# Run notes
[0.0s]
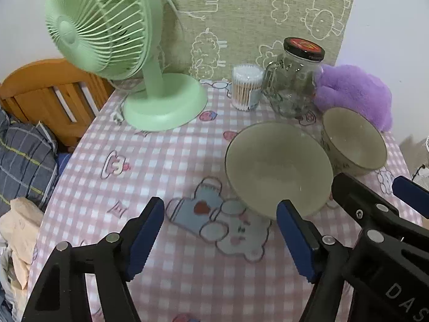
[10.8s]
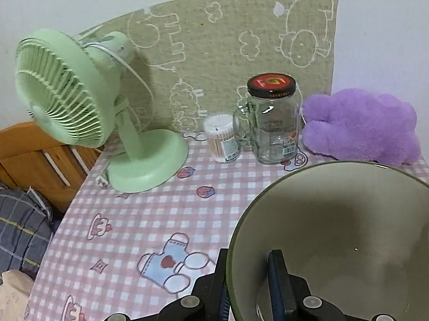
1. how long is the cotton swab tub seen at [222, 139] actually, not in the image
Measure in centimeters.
8.8 cm.
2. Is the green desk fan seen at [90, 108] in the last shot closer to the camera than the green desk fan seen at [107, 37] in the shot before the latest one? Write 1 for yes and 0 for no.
0
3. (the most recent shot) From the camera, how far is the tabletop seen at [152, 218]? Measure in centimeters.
35.6 cm.
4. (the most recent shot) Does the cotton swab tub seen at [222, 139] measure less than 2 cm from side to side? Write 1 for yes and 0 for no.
0
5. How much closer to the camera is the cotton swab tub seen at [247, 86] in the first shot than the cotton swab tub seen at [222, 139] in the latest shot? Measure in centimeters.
7.8 cm.
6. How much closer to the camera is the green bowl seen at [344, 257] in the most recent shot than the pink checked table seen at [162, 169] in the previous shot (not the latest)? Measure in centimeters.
12.5 cm.
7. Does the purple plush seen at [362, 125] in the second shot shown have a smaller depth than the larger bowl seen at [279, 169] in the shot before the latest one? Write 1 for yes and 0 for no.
0
